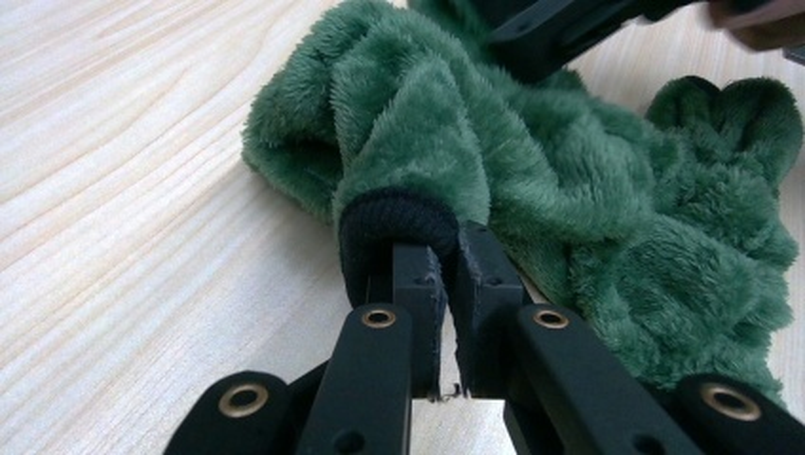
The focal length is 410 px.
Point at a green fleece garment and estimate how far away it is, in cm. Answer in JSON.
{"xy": [625, 201], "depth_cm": 13.3}
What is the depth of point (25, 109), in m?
0.172
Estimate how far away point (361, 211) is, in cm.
9.0
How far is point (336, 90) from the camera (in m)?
0.105
